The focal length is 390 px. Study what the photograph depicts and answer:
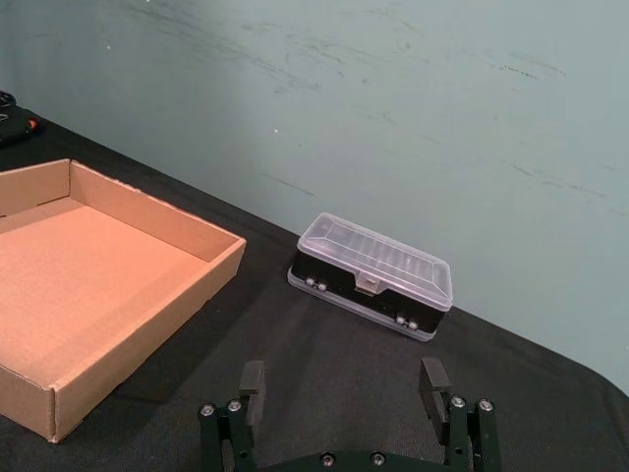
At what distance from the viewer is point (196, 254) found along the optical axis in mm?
373

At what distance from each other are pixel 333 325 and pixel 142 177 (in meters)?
0.31

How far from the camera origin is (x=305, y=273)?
375 mm

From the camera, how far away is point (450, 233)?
0.69 metres

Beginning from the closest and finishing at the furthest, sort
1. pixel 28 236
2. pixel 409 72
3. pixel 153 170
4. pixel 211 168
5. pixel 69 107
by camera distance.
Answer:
pixel 28 236 < pixel 153 170 < pixel 409 72 < pixel 211 168 < pixel 69 107

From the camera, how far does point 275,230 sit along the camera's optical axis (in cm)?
47.1

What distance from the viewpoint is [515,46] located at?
56.1cm

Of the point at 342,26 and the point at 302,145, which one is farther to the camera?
the point at 302,145

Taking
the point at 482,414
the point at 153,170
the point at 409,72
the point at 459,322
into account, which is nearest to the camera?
the point at 482,414

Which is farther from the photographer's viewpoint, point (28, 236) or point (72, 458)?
point (28, 236)

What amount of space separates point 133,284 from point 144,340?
0.280 ft

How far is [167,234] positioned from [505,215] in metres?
0.54

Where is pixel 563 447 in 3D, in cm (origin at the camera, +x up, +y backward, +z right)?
(-17.4, -31.6, 20.6)

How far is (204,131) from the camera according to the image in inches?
30.97

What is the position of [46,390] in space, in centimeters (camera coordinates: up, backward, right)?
(-7.1, -17.6, -12.3)

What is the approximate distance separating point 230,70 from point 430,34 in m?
0.36

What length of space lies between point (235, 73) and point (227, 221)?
395mm

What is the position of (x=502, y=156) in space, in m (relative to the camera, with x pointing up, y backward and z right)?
(0.128, -0.618, 0.303)

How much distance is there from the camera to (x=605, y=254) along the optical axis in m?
0.61

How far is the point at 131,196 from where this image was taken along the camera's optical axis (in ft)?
1.22

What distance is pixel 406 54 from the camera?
2.015 feet

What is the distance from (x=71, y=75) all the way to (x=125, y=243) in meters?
0.72

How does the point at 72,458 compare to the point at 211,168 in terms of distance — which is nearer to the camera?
the point at 72,458
